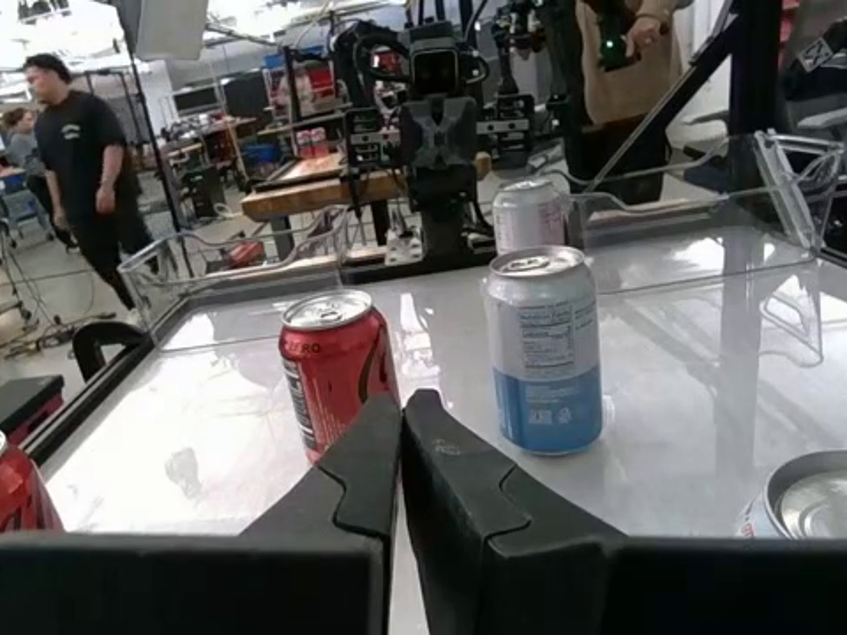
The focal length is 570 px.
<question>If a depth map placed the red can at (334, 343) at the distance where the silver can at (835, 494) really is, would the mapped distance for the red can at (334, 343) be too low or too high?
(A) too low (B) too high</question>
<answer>A</answer>
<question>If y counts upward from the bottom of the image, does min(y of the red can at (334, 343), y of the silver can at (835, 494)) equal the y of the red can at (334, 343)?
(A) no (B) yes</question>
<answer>A</answer>
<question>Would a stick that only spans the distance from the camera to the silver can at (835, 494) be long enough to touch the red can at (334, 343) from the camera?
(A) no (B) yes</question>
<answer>A</answer>
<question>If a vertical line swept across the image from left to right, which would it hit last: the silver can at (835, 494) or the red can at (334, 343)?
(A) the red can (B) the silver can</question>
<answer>B</answer>
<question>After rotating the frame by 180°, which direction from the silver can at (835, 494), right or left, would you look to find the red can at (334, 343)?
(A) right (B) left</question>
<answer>A</answer>
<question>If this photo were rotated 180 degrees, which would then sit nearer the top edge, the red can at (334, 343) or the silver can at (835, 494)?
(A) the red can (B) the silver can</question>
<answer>B</answer>
